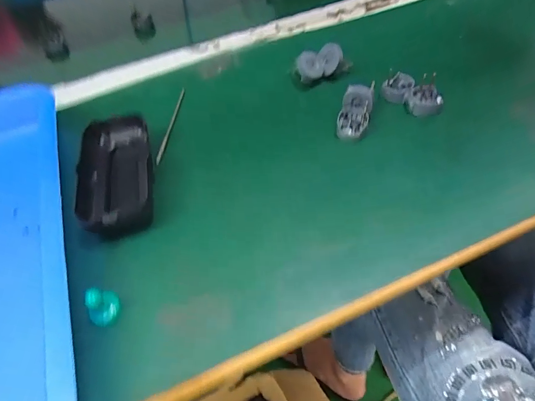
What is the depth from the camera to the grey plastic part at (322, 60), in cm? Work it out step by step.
Opposite edges: (296, 70), (343, 54)
True size across the view ≈ 4.7 cm
Size in the image = √((343 - 296)² + (70 - 54)²) = 50 px
Focal length ≈ 360 px
Distance from the camera = focal length × true size / size in the image = 360 × 4.7 / 50 = 33.8 cm
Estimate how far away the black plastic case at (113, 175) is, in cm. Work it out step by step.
Opposite edges: (112, 117), (112, 237)
True size across the view ≈ 9.3 cm
Size in the image = 237 - 117 = 120 px
Distance from the camera = focal length × true size / size in the image = 360 × 9.3 / 120 = 27.9 cm
